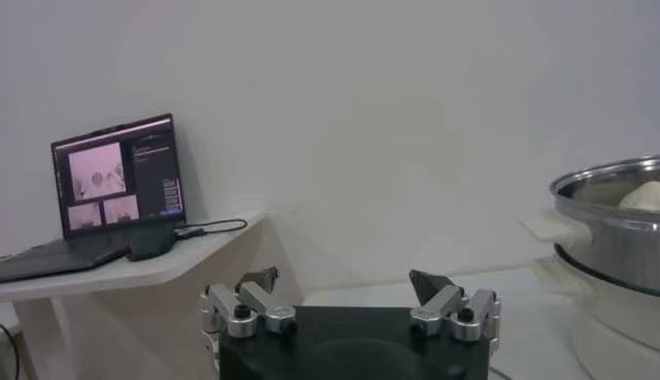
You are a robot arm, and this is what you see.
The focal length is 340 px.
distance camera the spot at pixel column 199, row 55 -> 76.6 cm
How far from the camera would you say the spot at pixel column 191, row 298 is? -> 87.3 cm
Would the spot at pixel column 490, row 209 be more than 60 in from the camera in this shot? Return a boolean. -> False
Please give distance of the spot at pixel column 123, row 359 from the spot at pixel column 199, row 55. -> 86.4 cm
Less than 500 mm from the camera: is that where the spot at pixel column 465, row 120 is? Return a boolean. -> False
